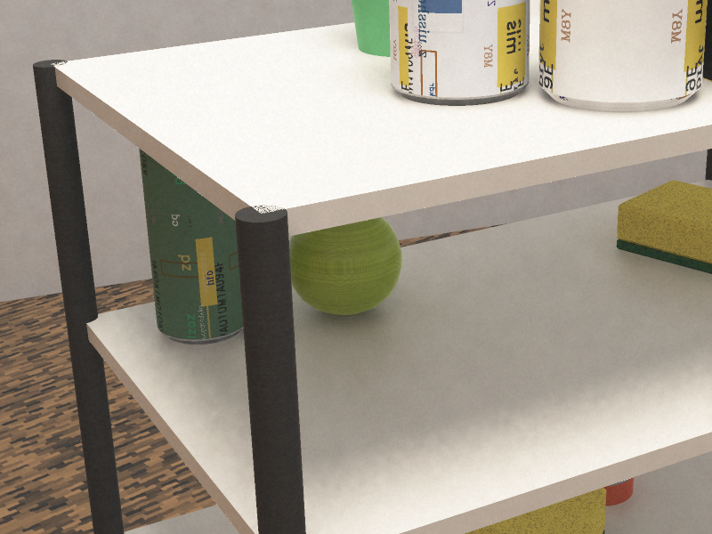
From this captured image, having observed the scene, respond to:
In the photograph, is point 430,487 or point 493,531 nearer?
point 430,487

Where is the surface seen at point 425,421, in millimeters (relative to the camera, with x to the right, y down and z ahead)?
(34, 76, 631)

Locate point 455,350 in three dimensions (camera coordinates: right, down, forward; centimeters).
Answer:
(5.5, 4.6, 70.5)

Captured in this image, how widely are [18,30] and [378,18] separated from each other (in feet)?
11.657

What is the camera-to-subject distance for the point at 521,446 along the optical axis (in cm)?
60.5

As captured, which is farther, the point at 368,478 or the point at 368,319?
the point at 368,319

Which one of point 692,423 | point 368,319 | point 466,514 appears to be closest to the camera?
point 466,514

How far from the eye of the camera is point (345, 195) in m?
0.478

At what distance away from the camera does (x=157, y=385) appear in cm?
67.7

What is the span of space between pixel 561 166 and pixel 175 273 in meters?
0.264

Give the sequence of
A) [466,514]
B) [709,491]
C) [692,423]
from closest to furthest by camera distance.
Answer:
[466,514], [692,423], [709,491]

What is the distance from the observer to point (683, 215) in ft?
2.629

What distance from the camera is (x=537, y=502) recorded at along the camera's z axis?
573 millimetres

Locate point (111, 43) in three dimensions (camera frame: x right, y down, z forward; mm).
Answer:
(-787, -721, 4125)

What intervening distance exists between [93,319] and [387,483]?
0.257m

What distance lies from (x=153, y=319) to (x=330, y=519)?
9.60 inches

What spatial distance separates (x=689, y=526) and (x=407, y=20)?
40.2cm

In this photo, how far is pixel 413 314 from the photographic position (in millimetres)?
751

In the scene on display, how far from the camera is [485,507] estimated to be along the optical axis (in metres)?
0.560

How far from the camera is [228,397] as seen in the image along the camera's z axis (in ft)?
2.173

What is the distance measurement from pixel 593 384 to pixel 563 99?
6.35 inches

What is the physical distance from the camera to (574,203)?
16.093 feet
